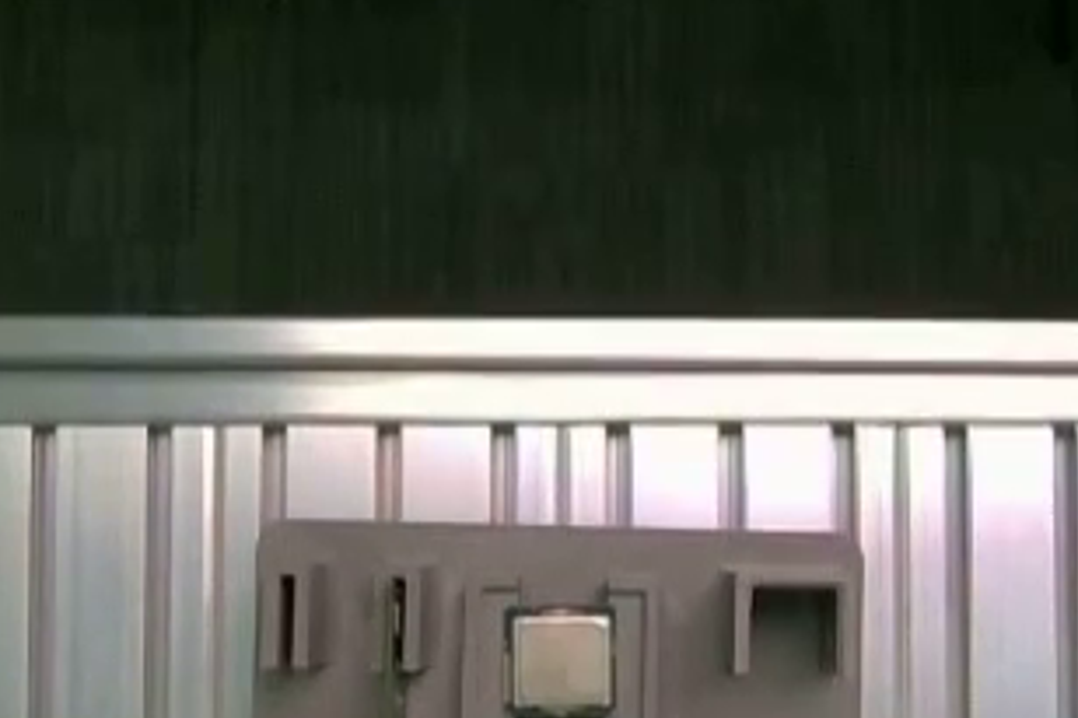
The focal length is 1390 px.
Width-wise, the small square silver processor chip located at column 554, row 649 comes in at 3 cm.
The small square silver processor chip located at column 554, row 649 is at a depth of 46 cm.
